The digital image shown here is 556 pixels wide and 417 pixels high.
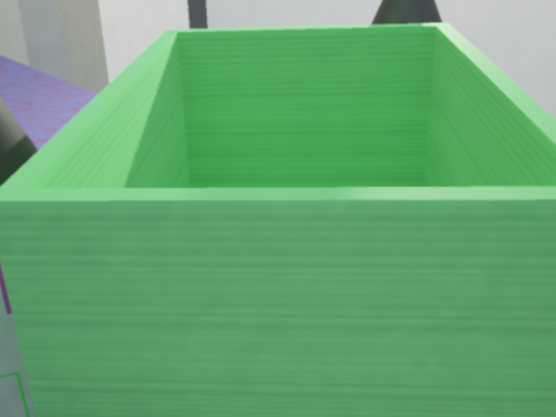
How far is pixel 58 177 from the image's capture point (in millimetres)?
241

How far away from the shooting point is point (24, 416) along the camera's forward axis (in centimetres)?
35.2

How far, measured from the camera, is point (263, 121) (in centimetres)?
49.3

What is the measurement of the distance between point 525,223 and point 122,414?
0.510 ft

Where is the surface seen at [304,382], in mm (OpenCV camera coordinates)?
(9, 61, 231)

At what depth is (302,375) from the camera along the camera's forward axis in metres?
0.23

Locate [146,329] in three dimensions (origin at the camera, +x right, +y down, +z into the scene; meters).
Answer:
(-0.045, 0.042, 0.224)

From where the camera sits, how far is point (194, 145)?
1.651ft

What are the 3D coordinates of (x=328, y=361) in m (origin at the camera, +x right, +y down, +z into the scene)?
(0.017, 0.053, 0.226)

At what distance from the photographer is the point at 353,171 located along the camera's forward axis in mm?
507

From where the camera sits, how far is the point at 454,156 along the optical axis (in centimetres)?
40.3

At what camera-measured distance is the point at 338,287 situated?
0.21 metres

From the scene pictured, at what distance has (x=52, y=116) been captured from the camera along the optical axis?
1.05 metres
